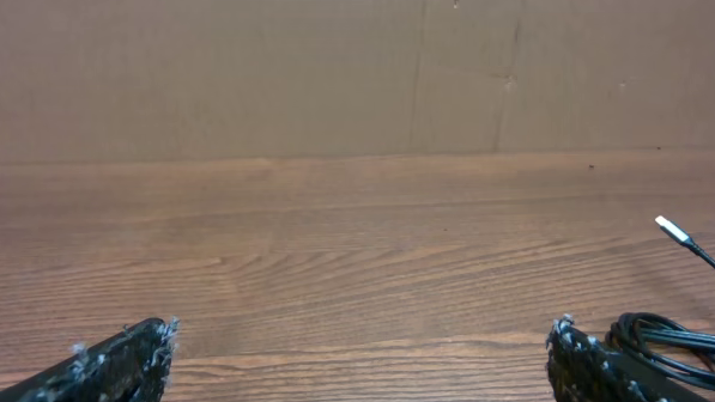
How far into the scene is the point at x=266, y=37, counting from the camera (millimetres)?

It's roughly 535 mm from the lens.

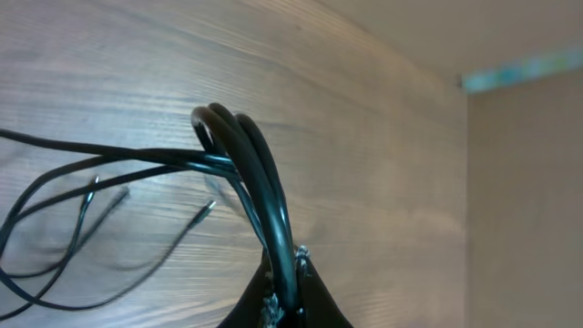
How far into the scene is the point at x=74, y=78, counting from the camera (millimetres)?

It's roughly 347 mm from the lens.

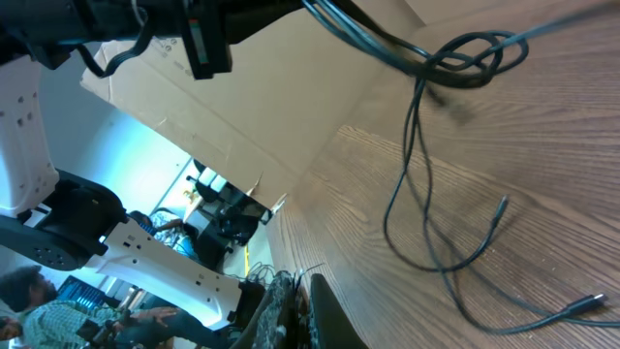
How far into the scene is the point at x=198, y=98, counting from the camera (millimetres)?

It's roughly 921 mm from the lens.

